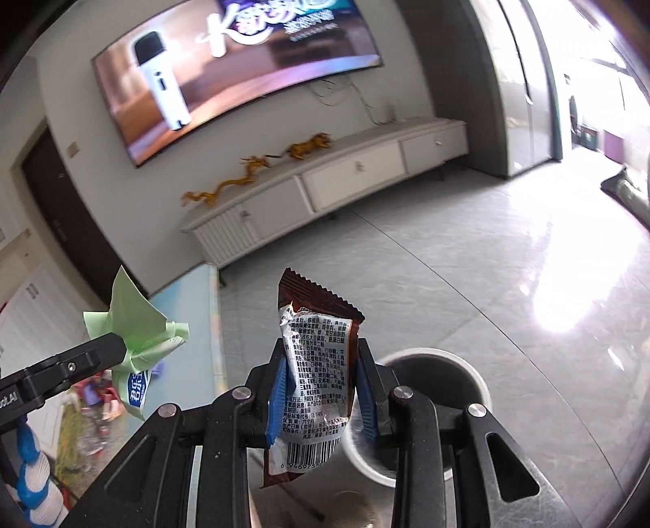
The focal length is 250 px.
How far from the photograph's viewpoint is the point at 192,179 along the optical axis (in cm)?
118.1

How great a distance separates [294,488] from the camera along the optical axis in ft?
1.534

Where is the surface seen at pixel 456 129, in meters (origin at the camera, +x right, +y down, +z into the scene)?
(0.868, -0.986, 1.213)

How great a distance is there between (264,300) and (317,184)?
0.628 meters

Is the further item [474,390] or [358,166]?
[358,166]

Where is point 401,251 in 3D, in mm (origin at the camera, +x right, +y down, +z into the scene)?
(345, -137, 1036)

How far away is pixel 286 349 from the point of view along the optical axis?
10.1 cm

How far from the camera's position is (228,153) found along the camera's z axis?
3.864 feet

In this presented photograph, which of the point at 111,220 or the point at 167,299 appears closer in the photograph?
the point at 167,299

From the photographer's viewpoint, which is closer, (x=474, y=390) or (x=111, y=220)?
(x=474, y=390)

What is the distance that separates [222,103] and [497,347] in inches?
61.15

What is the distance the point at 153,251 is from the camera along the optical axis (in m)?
1.316

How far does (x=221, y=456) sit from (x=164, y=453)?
0.017 metres

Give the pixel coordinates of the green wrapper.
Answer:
(138, 329)

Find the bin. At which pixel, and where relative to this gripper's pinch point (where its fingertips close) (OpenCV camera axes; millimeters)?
[479, 382], offset (253, 123, 189)

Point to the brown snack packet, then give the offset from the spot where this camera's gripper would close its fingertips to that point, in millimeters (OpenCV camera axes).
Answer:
[317, 366], offset (-3, -2, -30)

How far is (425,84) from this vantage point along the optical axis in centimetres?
126.7

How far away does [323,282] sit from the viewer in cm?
104.8

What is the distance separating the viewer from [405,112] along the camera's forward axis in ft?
4.485

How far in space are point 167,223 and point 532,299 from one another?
180.6 centimetres
